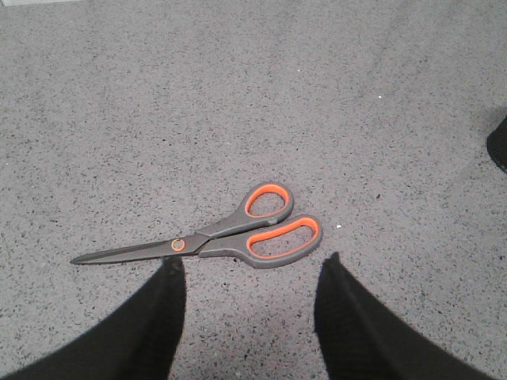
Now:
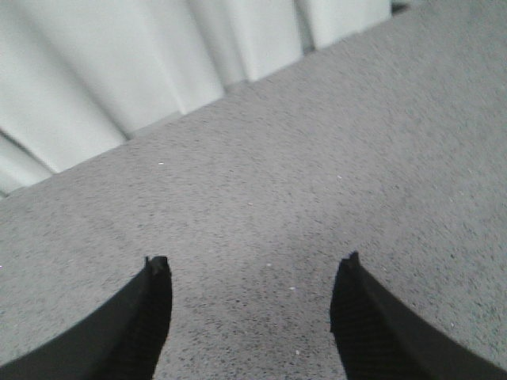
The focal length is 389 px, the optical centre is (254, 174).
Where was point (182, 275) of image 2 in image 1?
[113, 109]
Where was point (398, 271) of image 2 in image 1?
[336, 149]
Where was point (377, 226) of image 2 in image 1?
[325, 113]
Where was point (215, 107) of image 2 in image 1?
out of view
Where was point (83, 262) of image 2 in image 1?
[5, 77]
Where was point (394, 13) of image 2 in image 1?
out of view
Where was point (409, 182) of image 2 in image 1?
[363, 88]
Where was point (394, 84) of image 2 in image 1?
[366, 18]
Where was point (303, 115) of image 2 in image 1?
[276, 20]
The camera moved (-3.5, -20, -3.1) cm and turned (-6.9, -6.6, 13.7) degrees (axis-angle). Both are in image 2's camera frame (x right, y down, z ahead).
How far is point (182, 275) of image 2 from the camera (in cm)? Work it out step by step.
Same point in image 1: (113, 109)
Lens distortion: small
Without the rotation = (113, 109) rotated by (6.9, 6.6, -13.7) degrees = (142, 93)
Shift in y = 93 - 275 = -182 px
Pixels from centre = 93 - 174 = -81 px
Depth = (focal length * move down - pixels from centre * move ahead) / shift = (389 * (-20) - (-81) * (-3.1)) / (-182) = (-7780 - 251.1) / (-182) = -8031.1 / (-182) = 44.1 cm
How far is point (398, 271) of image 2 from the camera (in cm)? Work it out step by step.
Same point in image 1: (336, 149)
Lens distortion: small
Without the rotation = (336, 149) rotated by (6.9, 6.6, -13.7) degrees = (371, 75)
Shift in y = 75 - 271 = -196 px
Pixels from centre = 75 - 174 = -99 px
Depth = (focal length * move down - pixels from centre * move ahead) / shift = (389 * (-20) - (-99) * (-3.1)) / (-196) = (-7780 - 306.9) / (-196) = -8086.9 / (-196) = 41.3 cm
